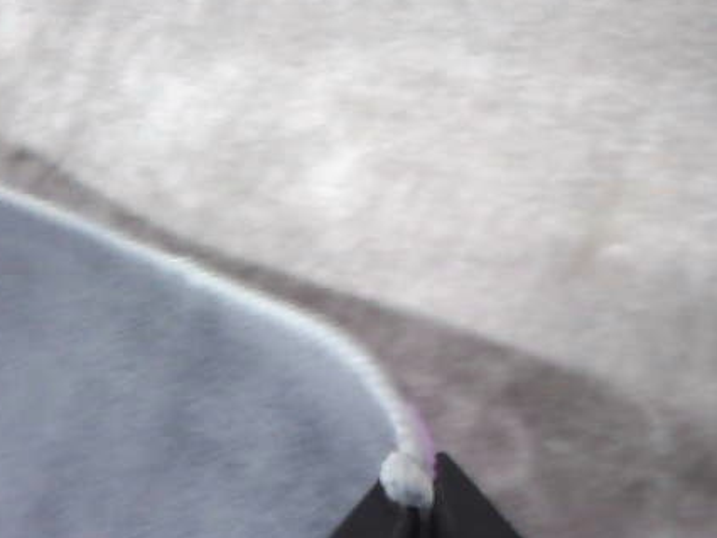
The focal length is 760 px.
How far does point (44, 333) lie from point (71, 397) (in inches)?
1.03

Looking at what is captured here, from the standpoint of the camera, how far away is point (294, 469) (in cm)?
16.1

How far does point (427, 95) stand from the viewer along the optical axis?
0.17 meters

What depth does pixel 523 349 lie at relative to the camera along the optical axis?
5.40 inches

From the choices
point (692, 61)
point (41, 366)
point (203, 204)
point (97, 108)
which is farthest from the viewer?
point (97, 108)

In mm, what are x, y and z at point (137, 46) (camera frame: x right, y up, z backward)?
(-68, 69, -246)

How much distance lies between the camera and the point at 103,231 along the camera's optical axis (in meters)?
0.23

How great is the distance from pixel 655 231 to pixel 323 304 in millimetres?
74

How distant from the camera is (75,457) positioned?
0.21m

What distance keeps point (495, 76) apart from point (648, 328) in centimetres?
6.3

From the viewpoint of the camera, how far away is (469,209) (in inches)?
6.01

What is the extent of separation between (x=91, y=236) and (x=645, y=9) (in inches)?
6.31

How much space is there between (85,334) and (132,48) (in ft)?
0.30

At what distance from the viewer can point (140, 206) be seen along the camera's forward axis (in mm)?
223

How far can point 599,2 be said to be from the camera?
146 millimetres

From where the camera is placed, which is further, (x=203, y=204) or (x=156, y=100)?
(x=156, y=100)

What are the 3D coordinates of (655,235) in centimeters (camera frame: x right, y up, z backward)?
(5.1, 0.6, -12.7)

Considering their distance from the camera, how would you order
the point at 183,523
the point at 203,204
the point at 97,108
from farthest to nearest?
the point at 97,108 > the point at 203,204 > the point at 183,523

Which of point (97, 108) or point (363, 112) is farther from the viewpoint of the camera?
point (97, 108)

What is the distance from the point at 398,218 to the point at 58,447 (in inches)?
4.71

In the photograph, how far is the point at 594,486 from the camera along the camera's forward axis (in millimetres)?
123

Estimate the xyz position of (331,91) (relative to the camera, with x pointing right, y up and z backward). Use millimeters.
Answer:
(-6, 43, -187)

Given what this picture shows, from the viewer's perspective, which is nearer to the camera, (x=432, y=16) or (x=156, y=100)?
(x=432, y=16)
